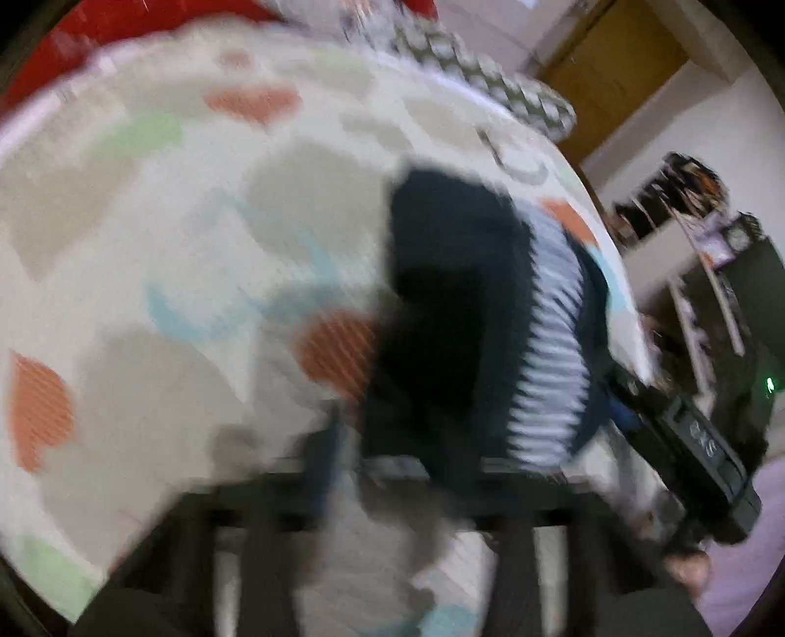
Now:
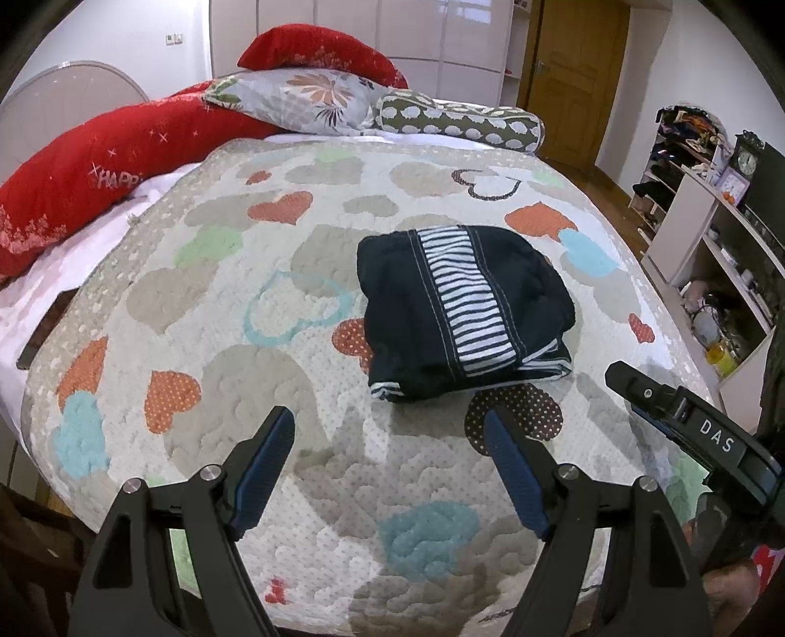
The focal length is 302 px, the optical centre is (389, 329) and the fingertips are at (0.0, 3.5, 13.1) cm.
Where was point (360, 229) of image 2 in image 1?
[360, 158]
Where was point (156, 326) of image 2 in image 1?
[29, 263]
